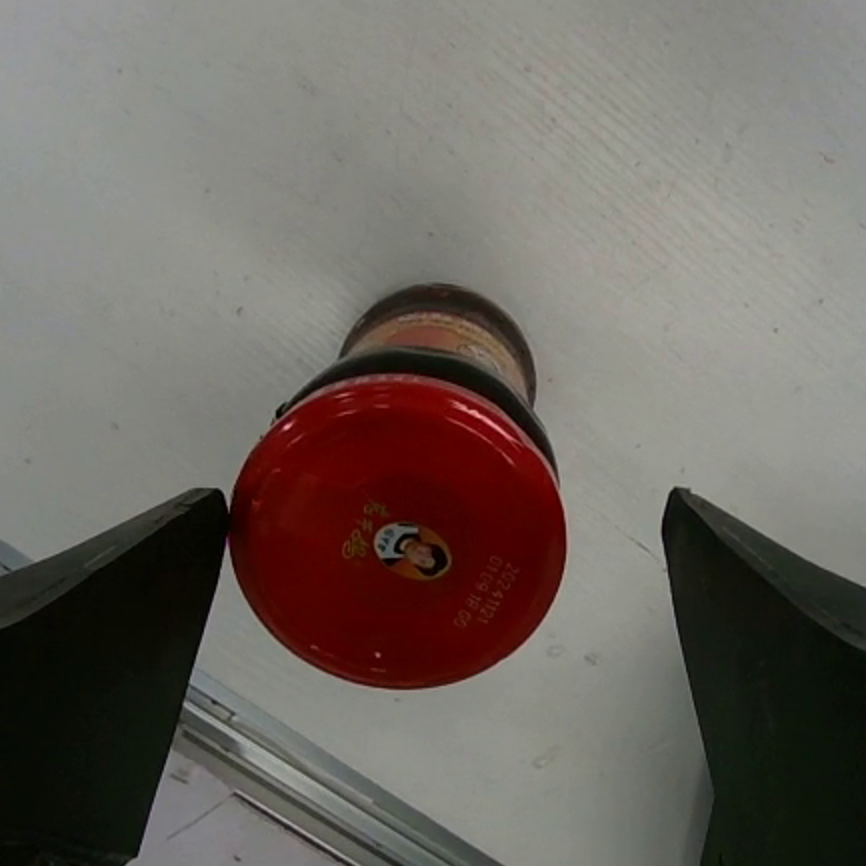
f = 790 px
- camera range to the red-capped jar @ x=399, y=515: 15 centimeters
